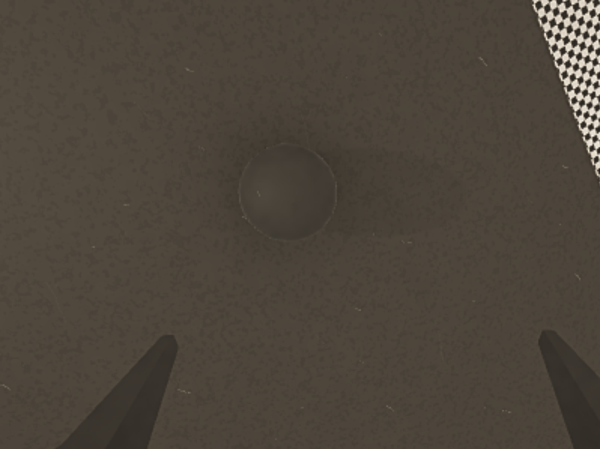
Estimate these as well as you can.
Prompt: Give the depth of pixel column 321, row 418 relative to the camera.
(A) 0.373 m
(B) 0.235 m
Response: A

Prompt: Give the depth of pixel column 14, row 141 relative to the camera.
(A) 0.313 m
(B) 0.200 m
Response: A

Prompt: Give the depth of pixel column 436, row 277 relative to the camera.
(A) 1.663 m
(B) 0.771 m
(C) 0.357 m
Response: C

Prompt: Give the depth of pixel column 254, row 11 relative to the camera.
(A) 0.310 m
(B) 0.620 m
Response: A

Prompt: Give the depth of pixel column 217, row 122 relative to the camera.
(A) 0.044 m
(B) 0.166 m
(C) 0.086 m
(D) 0.320 m
Response: D

Prompt: Give the depth of pixel column 149, row 41 relative to the camera.
(A) 0.308 m
(B) 0.574 m
Response: A

